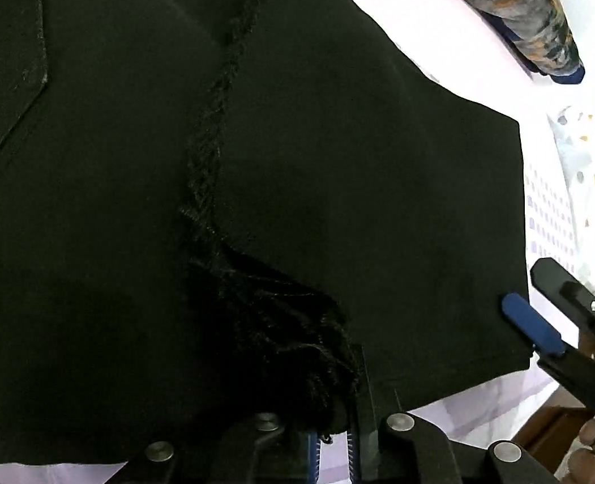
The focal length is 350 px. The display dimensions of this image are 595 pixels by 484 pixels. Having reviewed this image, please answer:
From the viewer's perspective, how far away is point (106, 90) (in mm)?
91

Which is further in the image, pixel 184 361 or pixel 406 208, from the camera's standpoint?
pixel 406 208

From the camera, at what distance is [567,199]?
469 millimetres

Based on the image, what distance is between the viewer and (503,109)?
1.081 feet

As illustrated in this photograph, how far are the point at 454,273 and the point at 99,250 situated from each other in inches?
6.82

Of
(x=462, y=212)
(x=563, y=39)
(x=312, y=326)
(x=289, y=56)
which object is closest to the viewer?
(x=312, y=326)

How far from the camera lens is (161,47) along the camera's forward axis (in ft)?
0.335

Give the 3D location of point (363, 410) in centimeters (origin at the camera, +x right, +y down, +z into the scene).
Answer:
(1.7, 4.4, 8.3)

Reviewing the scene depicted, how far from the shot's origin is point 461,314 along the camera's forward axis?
179mm

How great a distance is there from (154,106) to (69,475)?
0.117 m

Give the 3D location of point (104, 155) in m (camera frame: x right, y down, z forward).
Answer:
(-0.058, -0.026, 0.091)

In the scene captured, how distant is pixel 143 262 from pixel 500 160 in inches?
10.08

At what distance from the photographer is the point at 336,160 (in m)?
0.142

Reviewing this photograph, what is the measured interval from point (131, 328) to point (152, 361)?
1.2 cm

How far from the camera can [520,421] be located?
23.2 centimetres

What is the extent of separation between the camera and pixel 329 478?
0.384ft
